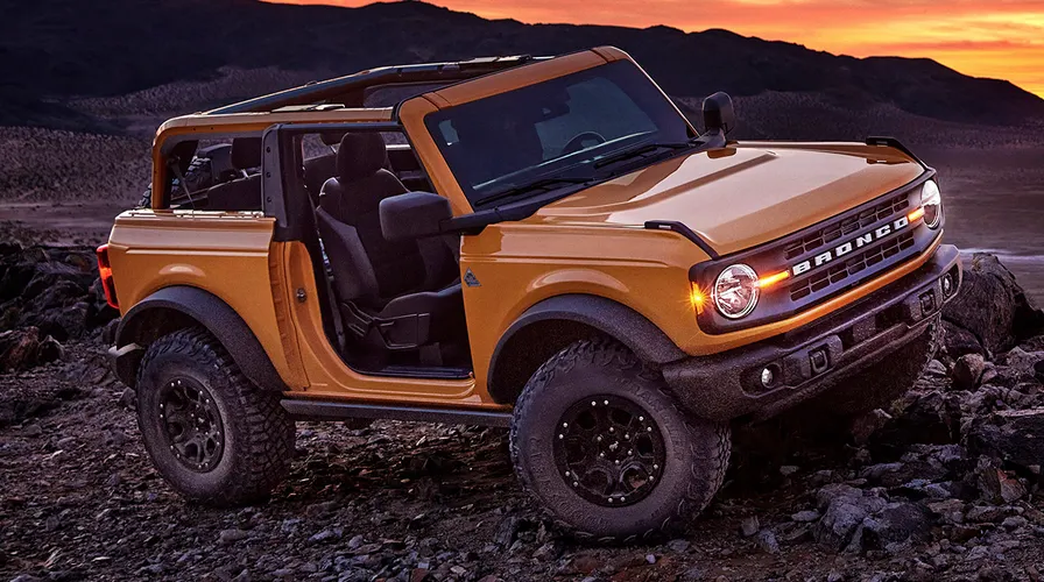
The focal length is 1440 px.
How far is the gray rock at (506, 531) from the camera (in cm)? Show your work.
Edge pixels: (516, 516), (500, 546)
True span ≈ 15.7 cm
Apparent span = √((516 - 500)² + (546 - 516)²) = 34 px
Distance = focal length × true span / apparent span = 1440 × 15.7 / 34 = 664.9 cm
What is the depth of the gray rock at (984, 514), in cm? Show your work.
Edge pixels: (965, 515), (1007, 514)
True span ≈ 17.5 cm
Apparent span = √((1007 - 965)² + (515 - 514)²) = 42 px
Distance = focal length × true span / apparent span = 1440 × 17.5 / 42 = 600.0 cm
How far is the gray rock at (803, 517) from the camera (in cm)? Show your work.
Edge pixels: (790, 517), (820, 515)
True span ≈ 13.0 cm
Apparent span = √((820 - 790)² + (517 - 515)²) = 30 px
Distance = focal length × true span / apparent span = 1440 × 13.0 / 30 = 624.0 cm
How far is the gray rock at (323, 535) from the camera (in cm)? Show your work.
Edge pixels: (308, 538), (343, 532)
True span ≈ 17.7 cm
Apparent span = √((343 - 308)² + (538 - 532)²) = 36 px
Distance = focal length × true span / apparent span = 1440 × 17.7 / 36 = 708.0 cm
